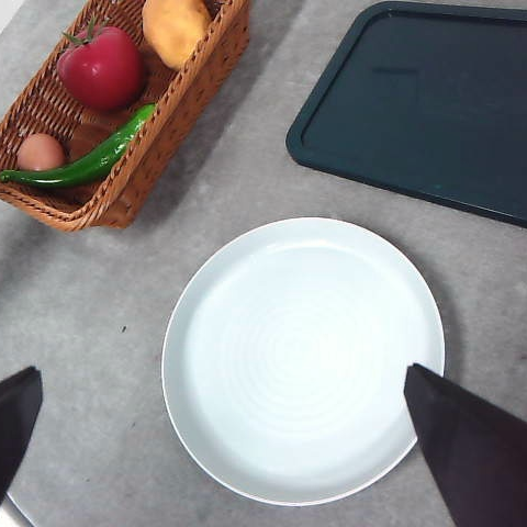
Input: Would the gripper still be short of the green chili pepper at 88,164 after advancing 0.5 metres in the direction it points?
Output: no
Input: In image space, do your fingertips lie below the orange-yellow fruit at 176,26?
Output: yes
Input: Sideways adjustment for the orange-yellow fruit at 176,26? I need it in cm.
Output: 4.1 centimetres left
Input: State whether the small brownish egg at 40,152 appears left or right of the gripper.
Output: left
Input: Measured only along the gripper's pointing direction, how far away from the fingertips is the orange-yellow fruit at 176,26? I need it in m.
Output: 0.376 metres
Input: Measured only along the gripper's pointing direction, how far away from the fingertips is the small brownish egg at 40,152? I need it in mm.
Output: 379 millimetres
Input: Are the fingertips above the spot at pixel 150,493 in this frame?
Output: yes
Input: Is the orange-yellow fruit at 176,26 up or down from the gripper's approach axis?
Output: up
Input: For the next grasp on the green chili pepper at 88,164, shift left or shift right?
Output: left
